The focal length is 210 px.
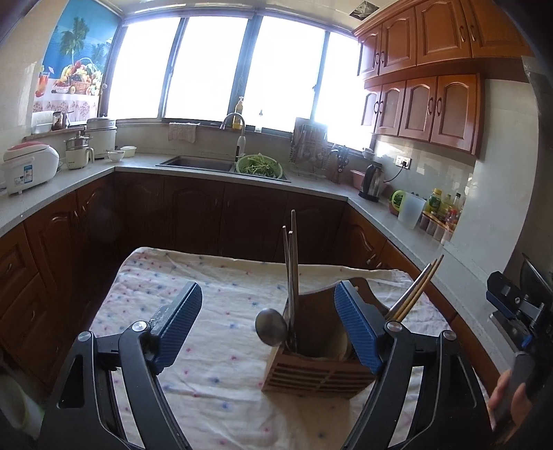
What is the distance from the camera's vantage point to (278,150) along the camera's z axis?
5.191 ft

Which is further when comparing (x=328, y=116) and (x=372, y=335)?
(x=328, y=116)

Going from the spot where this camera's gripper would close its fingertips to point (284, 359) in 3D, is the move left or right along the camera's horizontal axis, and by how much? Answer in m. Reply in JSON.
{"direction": "right", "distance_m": 0.020}

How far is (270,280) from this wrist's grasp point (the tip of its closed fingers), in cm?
34.0

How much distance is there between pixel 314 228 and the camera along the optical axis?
1.284 metres

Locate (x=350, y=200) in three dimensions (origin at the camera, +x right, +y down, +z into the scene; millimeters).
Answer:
(489, -151, 1160)

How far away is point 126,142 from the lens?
1442 millimetres

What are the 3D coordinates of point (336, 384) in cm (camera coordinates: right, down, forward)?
(9.1, 20.3, 20.9)

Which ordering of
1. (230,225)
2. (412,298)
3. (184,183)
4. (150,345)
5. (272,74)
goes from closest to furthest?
(150,345) → (412,298) → (184,183) → (230,225) → (272,74)

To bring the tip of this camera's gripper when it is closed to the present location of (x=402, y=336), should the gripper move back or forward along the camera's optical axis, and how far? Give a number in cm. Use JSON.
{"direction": "back", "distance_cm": 6.8}

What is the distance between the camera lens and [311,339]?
0.240m

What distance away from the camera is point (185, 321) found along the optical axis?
9.0cm

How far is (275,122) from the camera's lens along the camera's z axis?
1.657 m

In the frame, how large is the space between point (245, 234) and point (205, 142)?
812mm

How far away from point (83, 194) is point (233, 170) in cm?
90.8

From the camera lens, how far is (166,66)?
1.352 metres

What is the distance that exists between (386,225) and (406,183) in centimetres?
75.8

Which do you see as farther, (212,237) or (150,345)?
(212,237)

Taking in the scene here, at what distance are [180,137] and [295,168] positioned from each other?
0.924 meters

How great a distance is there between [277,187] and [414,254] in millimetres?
774

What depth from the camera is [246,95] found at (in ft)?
5.093

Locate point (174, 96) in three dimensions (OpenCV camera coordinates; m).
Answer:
(-0.814, -1.158, 1.507)

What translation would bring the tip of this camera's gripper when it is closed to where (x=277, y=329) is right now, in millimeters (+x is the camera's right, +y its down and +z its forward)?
(10, 52, 37)

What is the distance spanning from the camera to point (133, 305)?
0.322 m

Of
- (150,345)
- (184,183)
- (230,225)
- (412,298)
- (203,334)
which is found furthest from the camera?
(230,225)

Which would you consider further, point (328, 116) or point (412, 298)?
point (328, 116)

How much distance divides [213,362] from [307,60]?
2101 mm
